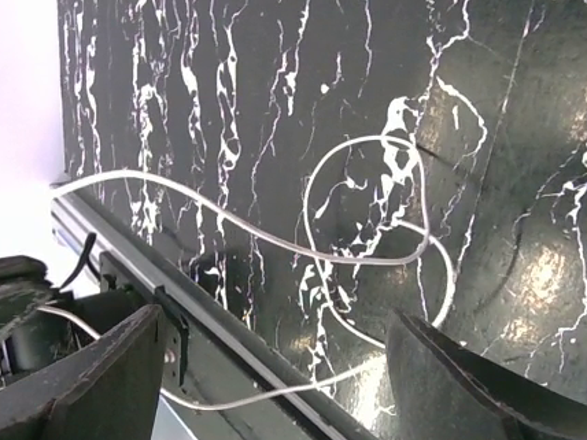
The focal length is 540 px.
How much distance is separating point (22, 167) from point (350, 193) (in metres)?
0.60

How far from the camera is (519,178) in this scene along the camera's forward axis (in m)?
0.24

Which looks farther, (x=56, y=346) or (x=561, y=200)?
(x=56, y=346)

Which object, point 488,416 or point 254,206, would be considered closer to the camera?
point 488,416

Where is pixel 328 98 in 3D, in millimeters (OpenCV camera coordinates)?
(20, -71, 319)

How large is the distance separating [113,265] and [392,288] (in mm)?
402

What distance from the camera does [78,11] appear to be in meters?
0.59

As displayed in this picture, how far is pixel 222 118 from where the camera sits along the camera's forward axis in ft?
1.34

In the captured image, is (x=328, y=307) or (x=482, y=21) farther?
(x=328, y=307)

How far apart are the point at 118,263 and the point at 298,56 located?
0.36 m

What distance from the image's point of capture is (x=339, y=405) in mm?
352

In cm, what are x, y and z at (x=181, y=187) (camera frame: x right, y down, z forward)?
(-9.6, -2.8, 46.0)

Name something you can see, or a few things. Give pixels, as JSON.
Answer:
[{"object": "thin whitish strand", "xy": [339, 259]}]

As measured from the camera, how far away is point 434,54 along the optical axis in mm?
261

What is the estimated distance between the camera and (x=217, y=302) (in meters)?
0.46

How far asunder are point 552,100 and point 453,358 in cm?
16.0

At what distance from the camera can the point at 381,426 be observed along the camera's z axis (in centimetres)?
32.4

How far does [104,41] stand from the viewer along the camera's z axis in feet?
1.81
